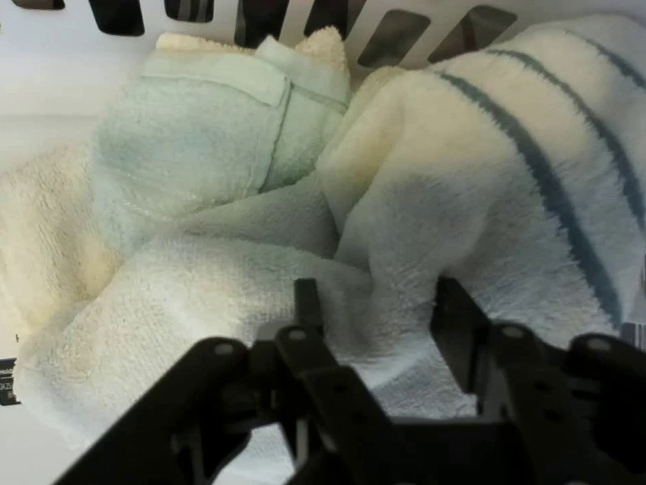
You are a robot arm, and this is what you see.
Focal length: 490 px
Q1. Looking at this photo, what's the depth of the pale towel @ (496, 202)? Tell me briefly.
A1. Around 6.6 inches.

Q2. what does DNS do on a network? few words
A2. translates domain names to IP addresses

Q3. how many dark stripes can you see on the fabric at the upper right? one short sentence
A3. There are three dark stripes visible.

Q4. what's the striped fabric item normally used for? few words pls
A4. drying things off

Q5. What's nearer the camera in this picture, the spot at (109, 463) or the spot at (210, 128)? Tell me briefly.
A5. The spot at (109, 463) is closer to the camera.

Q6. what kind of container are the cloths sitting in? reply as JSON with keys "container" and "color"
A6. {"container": "plastic basket with slotted sides", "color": "white"}

Q7. Is the camera more than 4.3 inches away from the spot @ (187, 141)? Answer yes or no.
A7. Yes.

